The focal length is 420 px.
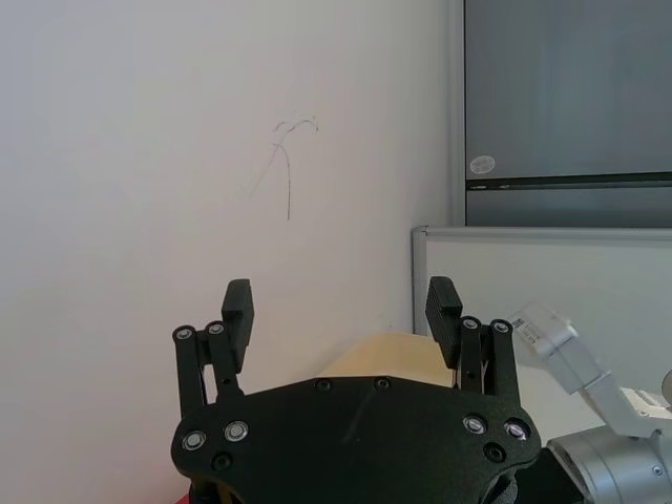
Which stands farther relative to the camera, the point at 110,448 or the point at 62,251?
the point at 110,448

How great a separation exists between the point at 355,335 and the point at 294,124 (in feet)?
1.317

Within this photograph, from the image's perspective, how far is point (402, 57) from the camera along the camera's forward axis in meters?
0.870

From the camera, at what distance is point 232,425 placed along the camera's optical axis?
0.354 ft

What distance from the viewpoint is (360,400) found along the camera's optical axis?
113 mm

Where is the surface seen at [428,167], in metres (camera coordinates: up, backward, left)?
(0.219, -1.017, -0.226)

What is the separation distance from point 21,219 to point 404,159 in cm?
72.9

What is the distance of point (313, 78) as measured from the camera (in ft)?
2.072

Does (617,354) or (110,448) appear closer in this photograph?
(110,448)

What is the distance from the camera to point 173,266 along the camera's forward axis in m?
0.455

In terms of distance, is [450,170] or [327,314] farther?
[450,170]

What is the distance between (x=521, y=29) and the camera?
0.997m

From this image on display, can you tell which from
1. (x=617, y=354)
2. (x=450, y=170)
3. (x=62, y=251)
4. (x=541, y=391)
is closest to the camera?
(x=62, y=251)

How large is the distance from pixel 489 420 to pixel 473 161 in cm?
109.4

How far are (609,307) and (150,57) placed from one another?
0.855 m

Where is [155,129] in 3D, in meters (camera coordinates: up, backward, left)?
(0.132, -0.426, 0.187)

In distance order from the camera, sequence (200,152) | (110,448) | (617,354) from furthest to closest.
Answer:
1. (617,354)
2. (200,152)
3. (110,448)

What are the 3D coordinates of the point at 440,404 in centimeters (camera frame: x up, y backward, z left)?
(-4.0, -11.1, -2.8)

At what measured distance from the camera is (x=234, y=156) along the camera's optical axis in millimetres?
515

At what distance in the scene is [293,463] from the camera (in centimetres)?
9.8

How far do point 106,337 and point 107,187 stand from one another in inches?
5.69

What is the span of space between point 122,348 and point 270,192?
0.887ft

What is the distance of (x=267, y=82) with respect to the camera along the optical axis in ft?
1.811
